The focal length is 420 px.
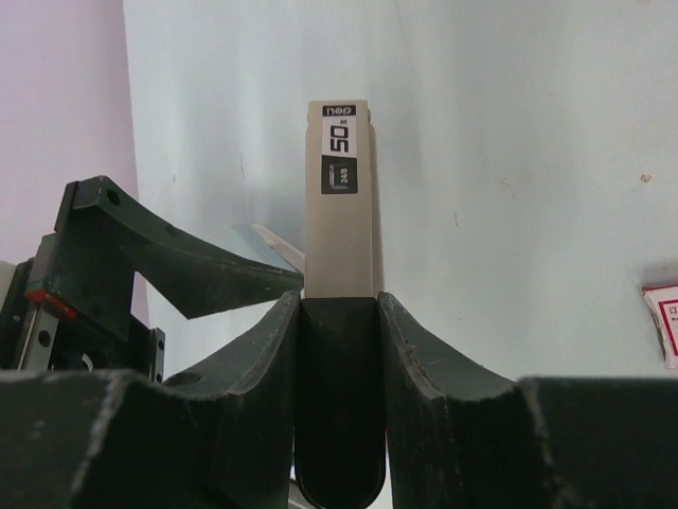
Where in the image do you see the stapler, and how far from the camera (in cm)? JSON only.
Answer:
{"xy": [339, 212], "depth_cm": 13.3}

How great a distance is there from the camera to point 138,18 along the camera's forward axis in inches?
21.75

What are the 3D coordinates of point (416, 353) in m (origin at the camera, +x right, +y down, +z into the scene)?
(0.016, 0.021, 0.091)

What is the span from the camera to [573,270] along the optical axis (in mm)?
228

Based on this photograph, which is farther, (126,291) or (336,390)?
(126,291)

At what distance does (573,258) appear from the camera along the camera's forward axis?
0.745ft

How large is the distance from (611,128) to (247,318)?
34.8 centimetres

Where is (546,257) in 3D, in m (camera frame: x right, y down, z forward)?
(0.116, 0.000, 0.237)

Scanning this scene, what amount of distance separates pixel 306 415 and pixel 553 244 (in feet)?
0.593

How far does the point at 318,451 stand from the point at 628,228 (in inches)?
7.53

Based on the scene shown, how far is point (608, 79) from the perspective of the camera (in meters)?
0.210

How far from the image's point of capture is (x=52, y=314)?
0.155m

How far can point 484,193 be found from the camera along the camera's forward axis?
25.8cm

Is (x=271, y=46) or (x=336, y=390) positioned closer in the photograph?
(x=336, y=390)

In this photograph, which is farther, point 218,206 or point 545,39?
point 218,206

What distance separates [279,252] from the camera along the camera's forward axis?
357 millimetres

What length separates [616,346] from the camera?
216mm

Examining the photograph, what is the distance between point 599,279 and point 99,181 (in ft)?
0.823
